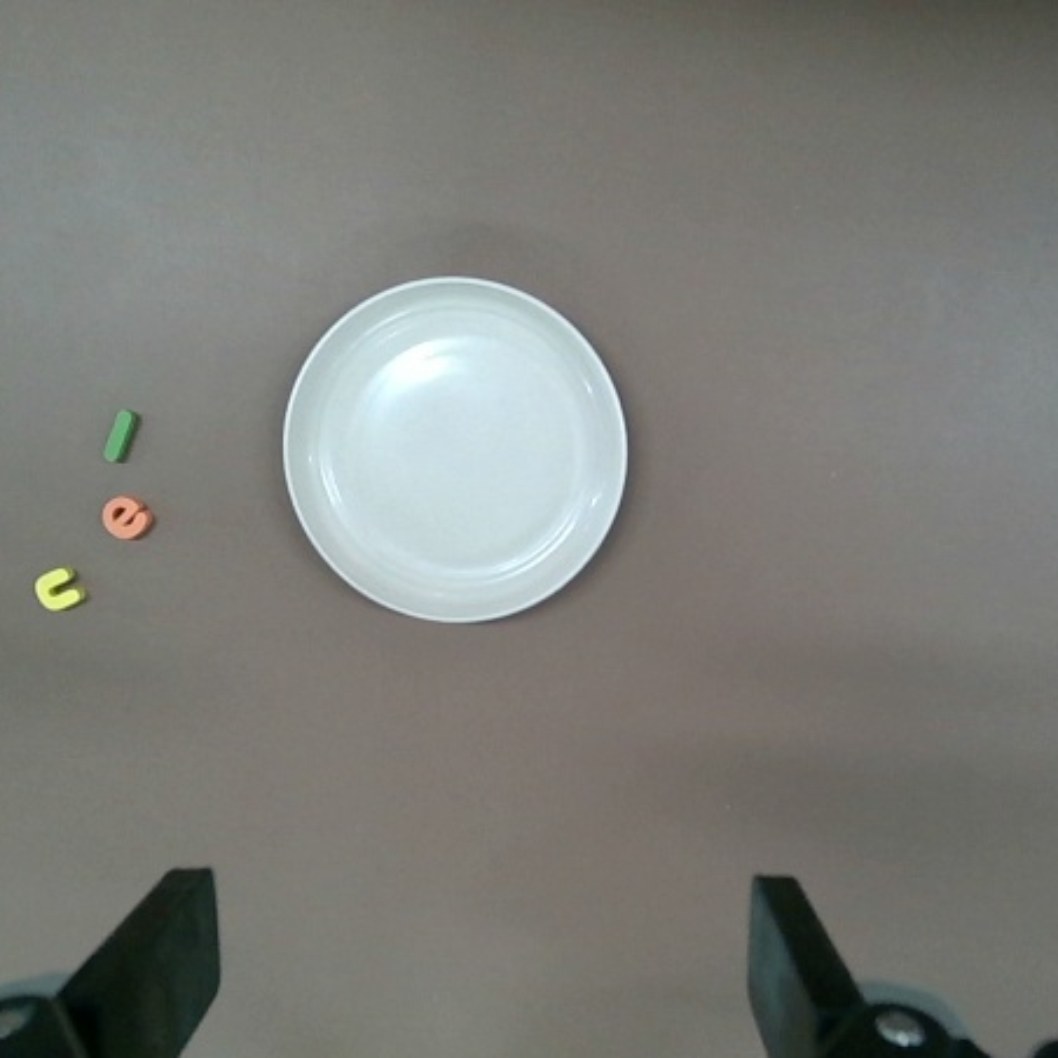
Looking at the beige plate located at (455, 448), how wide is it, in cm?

20.1 cm

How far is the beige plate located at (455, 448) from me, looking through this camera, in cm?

54.3 cm

